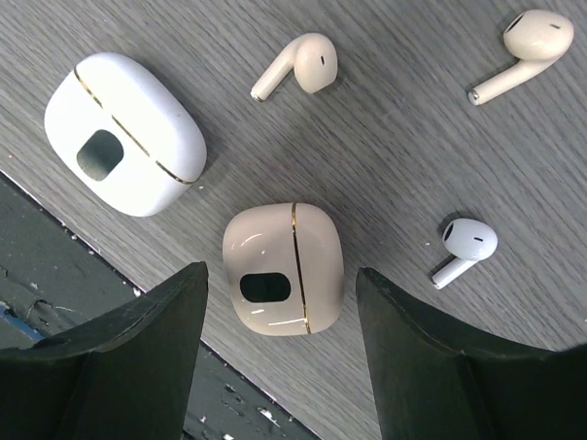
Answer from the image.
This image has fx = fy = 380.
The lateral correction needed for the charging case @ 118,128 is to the left.
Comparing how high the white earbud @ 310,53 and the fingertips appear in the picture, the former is higher.
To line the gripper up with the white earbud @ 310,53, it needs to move 0.010 m right.
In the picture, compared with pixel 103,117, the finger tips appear lower.
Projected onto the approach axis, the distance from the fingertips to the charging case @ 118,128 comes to 0.021 m.
